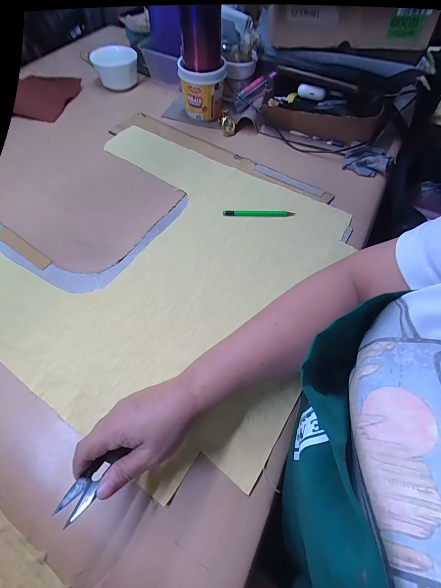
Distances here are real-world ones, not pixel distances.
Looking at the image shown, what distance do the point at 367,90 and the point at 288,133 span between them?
5.74 inches

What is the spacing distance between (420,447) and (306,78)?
0.577 meters

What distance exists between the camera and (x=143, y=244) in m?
0.420

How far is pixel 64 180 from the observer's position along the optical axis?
0.496m

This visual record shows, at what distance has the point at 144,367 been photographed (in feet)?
1.091

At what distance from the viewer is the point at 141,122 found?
1.891 feet

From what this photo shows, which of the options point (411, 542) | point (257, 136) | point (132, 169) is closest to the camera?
point (411, 542)

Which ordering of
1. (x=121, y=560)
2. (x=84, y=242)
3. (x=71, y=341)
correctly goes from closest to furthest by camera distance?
(x=121, y=560)
(x=71, y=341)
(x=84, y=242)

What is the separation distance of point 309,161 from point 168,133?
0.949 feet

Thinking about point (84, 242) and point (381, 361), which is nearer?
point (381, 361)

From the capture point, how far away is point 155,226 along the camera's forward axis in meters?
0.440

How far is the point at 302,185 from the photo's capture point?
0.492 m

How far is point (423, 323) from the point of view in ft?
0.542

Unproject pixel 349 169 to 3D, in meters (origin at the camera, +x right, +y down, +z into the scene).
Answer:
(0.239, -0.230, 0.510)

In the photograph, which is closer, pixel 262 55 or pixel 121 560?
pixel 121 560

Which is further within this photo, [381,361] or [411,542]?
[381,361]

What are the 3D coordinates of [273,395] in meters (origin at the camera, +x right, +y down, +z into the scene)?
(0.060, 0.113, 0.309)

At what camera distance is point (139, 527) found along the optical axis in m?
0.259

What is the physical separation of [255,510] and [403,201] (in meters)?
0.607

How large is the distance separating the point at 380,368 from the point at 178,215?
370 mm

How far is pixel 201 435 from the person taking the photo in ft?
0.967

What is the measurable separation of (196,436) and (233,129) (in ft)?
1.800

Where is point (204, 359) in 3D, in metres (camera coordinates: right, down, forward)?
(-0.016, 0.064, 0.269)
